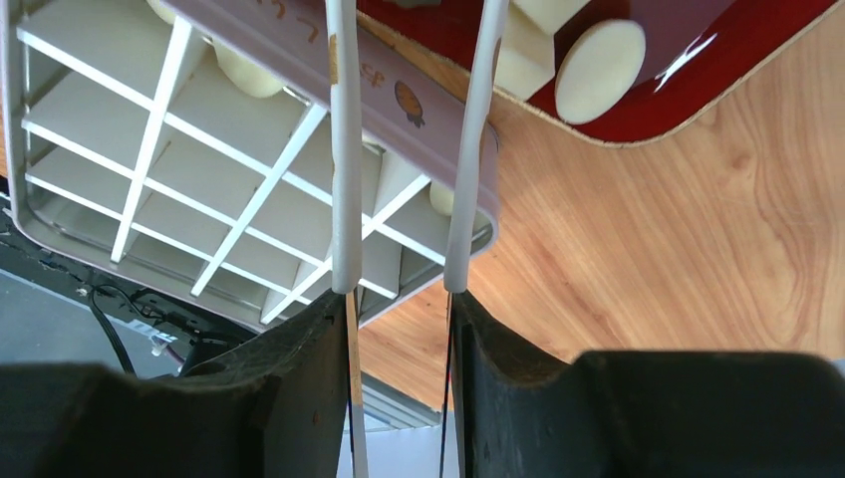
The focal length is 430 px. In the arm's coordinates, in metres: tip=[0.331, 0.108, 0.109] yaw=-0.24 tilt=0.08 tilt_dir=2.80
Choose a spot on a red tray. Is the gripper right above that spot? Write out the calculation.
Red tray: pixel (711, 37)
Going straight down, the gripper lands at: (411, 204)
Error right in the picture: about 0.112 m
Error up in the picture: about 0.050 m
Picture right, in the arm's axes = (cos(yaw), sin(yaw)) = (cos(-0.24), sin(-0.24)) = (0.971, -0.238)
Picture up, in the arm's axes = (-sin(yaw), cos(yaw)) = (0.238, 0.971)
Move = error right * picture right + error up * picture up = 0.112 * (0.971, -0.238) + 0.050 * (0.238, 0.971) = (0.121, 0.022) m
Goal = tip + move = (0.331, 0.108) + (0.121, 0.022) = (0.452, 0.130) m
Length of the move = sqrt(0.121^2 + 0.022^2) = 0.123 m
Lined up (within 0.02 m)? 0.123 >= 0.02, so no
